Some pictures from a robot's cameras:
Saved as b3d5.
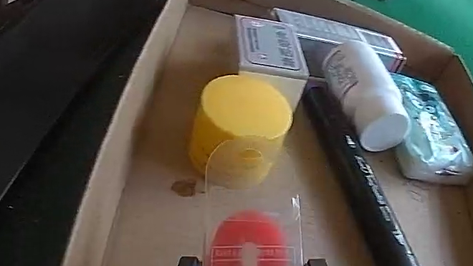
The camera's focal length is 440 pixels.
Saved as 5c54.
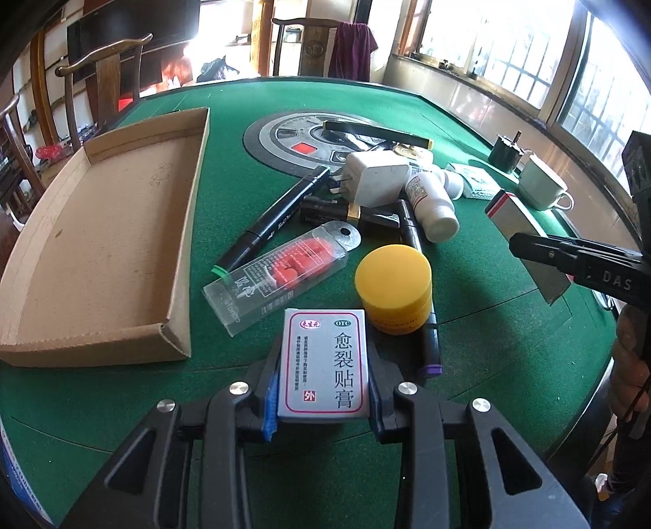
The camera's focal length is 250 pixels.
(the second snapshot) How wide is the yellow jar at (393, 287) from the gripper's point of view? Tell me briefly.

Looks like 3.8 cm.

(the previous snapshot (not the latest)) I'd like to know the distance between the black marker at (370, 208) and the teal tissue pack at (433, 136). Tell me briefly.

Best guess: 7.2 cm.

